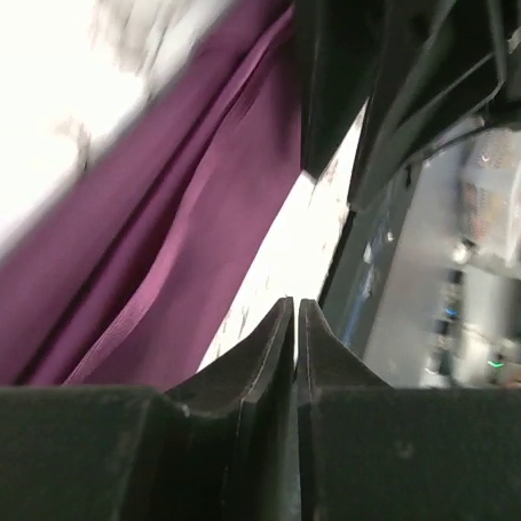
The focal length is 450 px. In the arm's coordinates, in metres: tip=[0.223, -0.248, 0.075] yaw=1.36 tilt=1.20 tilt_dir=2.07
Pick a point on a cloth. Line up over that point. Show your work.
Cloth: pixel (116, 292)
Spot straight below the gripper: (173, 286)
Gap right in the picture ≈ -0.029 m
Gap up in the picture ≈ 0.006 m
Picture right, in the arm's axes = (cos(yaw), sin(yaw)) = (cos(1.36), sin(1.36)) = (0.209, 0.978)
Picture up, in the arm's axes = (-sin(yaw), cos(yaw)) = (-0.978, 0.209)
Move = gap right * picture right + gap up * picture up = -0.029 * (0.209, 0.978) + 0.006 * (-0.978, 0.209) = (-0.012, -0.027) m
New position = tip + move = (0.223, -0.248) + (-0.012, -0.027) = (0.211, -0.275) m
Distance to move = sqrt((-0.012)^2 + (-0.027)^2) = 0.030 m
Lined up already (within 0.02 m)? 0.030 >= 0.02, so no
